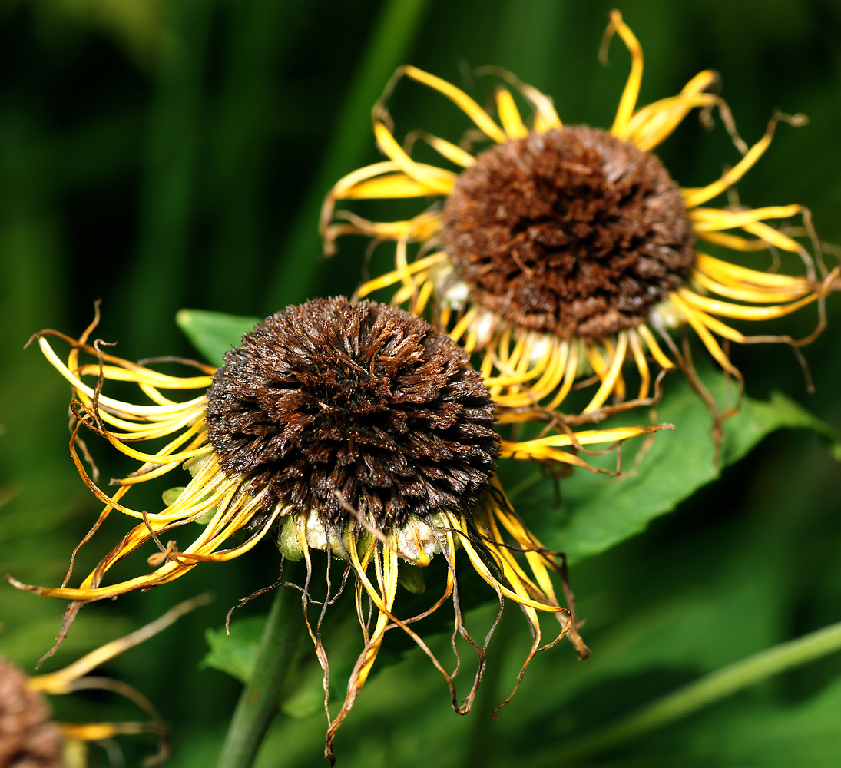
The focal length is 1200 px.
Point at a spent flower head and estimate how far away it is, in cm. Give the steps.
Location: (329, 469)
Opposite edges: (77, 414), (561, 555)
Span in pixels = sqrt((561 - 77)**2 + (555 - 414)**2) = 504 px
Actual span ~ 5.0 cm
Depth = focal length * actual span / span in pixels = 1200 * 5.0 / 504 = 11.9 cm
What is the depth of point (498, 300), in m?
0.149
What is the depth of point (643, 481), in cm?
14.8
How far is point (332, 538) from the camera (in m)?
0.116
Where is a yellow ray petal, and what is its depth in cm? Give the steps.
Location: (742, 309)
Opposite edges: (673, 299), (816, 299)
Span in pixels = 816 - 673 = 143 px
Actual span ~ 1.8 cm
Depth = focal length * actual span / span in pixels = 1200 * 1.8 / 143 = 15.1 cm
